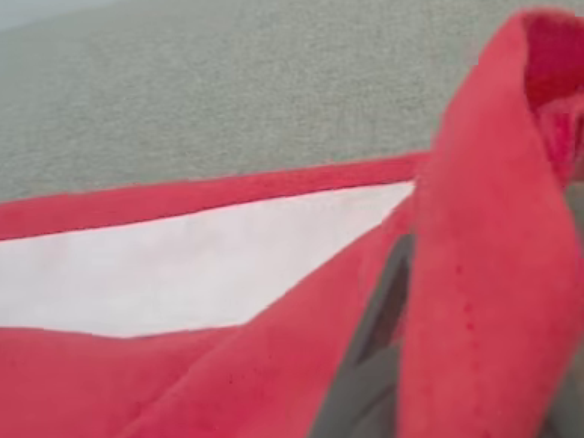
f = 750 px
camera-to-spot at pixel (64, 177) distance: 30.9 cm.
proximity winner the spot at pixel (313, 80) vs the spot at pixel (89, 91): The spot at pixel (313, 80).
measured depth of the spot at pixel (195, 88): 32.6 cm.
